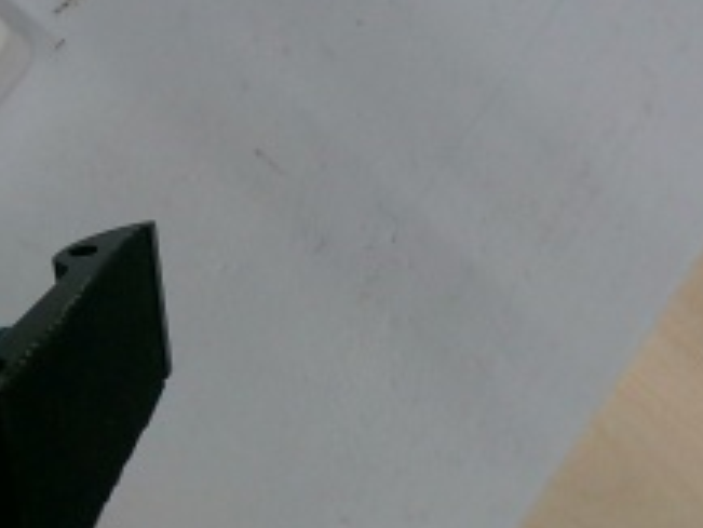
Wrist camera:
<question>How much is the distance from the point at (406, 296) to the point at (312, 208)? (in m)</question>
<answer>0.053 m.</answer>
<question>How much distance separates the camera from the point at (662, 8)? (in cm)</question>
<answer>30.8 cm.</answer>
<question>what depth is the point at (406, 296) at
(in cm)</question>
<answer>29.2 cm.</answer>
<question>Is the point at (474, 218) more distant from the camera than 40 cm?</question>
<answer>No.</answer>
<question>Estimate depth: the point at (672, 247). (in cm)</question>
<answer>31.4 cm.</answer>
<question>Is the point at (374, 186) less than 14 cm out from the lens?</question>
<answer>No.</answer>
